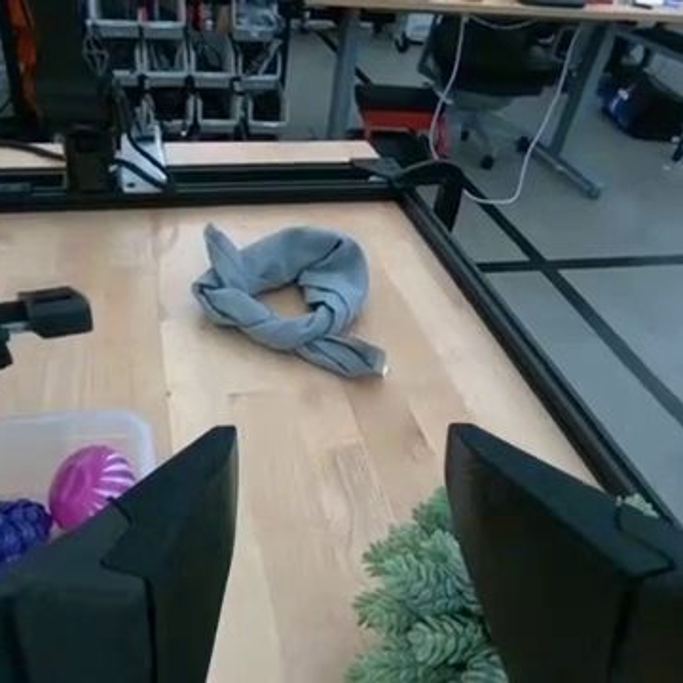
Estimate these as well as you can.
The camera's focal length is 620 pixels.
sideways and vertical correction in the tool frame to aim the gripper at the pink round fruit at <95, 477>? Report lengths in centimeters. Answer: 12.0 centimeters left, 14.1 centimeters down
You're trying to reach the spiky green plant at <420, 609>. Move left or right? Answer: right
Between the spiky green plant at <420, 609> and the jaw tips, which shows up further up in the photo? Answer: the jaw tips
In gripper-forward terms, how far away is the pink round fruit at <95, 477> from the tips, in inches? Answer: 8.3 inches
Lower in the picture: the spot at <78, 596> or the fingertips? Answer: the spot at <78, 596>
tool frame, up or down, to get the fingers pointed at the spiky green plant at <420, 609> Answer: down
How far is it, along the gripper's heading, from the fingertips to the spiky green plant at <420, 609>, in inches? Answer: 3.8 inches
